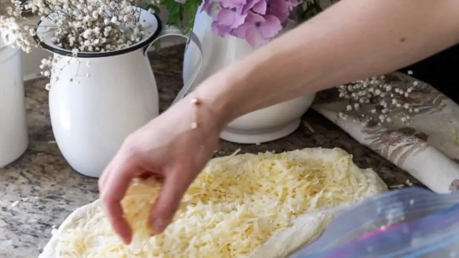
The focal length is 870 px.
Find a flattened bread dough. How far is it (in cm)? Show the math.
Location: (281, 238)
Edges: (46, 244), (385, 189)
Size in the image = √((385 − 46)² + (244 − 189)²) = 343 px
True size ≈ 35.7 cm
Depth = focal length × true size / size in the image = 870 × 35.7 / 343 = 90.6 cm
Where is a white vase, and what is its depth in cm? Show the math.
Location: (101, 97)
Edges: (66, 158), (151, 14)
Size in the image = √((151 − 66)² + (158 − 14)²) = 167 px
True size ≈ 18.8 cm
Depth = focal length × true size / size in the image = 870 × 18.8 / 167 = 97.9 cm
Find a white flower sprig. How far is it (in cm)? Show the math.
Location: (378, 101)
Edges: (340, 97), (418, 108)
Size in the image = √((418 − 340)² + (108 − 97)²) = 79 px
True size ≈ 10.2 cm
Depth = focal length × true size / size in the image = 870 × 10.2 / 79 = 112.3 cm
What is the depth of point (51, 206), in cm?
99.2
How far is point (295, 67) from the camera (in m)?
0.81
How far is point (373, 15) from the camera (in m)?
0.81
